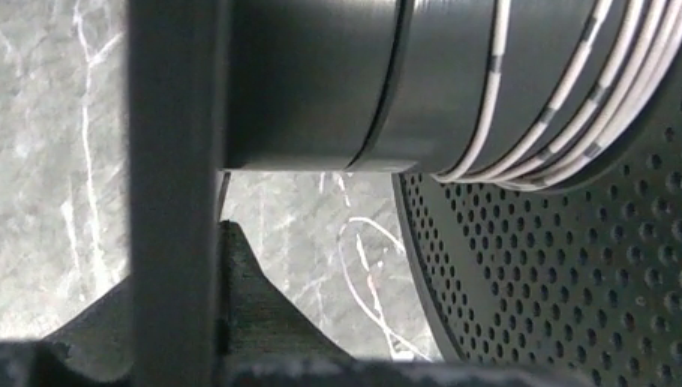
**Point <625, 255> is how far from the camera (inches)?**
4.0

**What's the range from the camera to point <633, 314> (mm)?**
101

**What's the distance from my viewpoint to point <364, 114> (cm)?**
9.4

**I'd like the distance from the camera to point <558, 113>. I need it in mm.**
98

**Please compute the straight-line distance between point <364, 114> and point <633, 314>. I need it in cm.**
4.8

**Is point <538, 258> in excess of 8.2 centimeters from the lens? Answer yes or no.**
Yes

